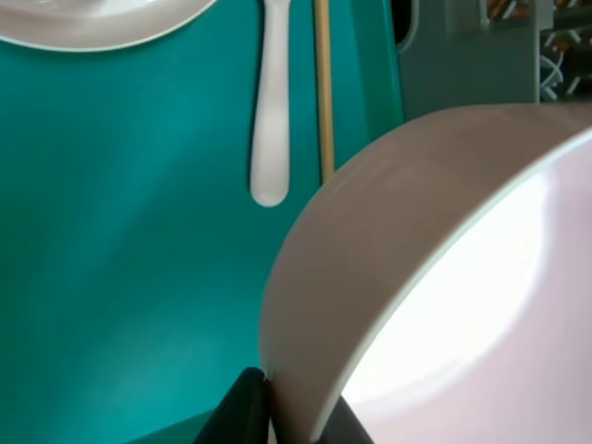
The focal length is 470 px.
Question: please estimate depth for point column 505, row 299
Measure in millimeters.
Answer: 146

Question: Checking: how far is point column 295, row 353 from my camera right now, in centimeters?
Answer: 8.2

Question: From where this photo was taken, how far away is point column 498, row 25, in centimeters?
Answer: 20.1

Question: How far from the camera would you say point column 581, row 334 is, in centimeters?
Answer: 13.9

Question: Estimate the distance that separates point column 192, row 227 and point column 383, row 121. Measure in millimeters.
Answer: 125

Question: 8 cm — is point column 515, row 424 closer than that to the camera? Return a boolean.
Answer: false

